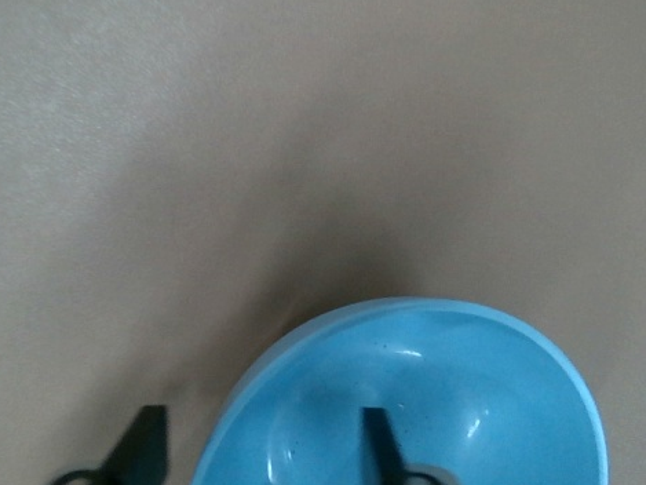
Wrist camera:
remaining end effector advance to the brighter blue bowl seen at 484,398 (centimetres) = 1.5
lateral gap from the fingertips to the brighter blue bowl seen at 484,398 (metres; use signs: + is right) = +0.073
